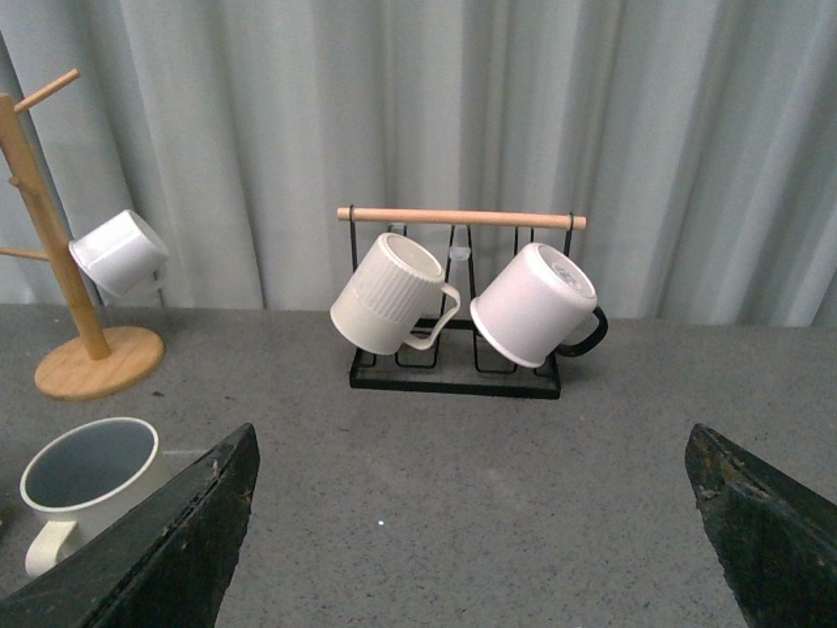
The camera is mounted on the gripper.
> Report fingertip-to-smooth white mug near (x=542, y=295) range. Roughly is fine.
approx. 37 cm
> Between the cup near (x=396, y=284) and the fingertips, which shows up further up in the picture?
the cup near (x=396, y=284)
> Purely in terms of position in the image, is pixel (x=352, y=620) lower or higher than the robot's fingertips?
lower
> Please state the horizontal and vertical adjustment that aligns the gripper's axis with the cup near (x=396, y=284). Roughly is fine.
3 cm to the left; 14 cm down
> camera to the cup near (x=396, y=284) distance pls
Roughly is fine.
approx. 48 cm
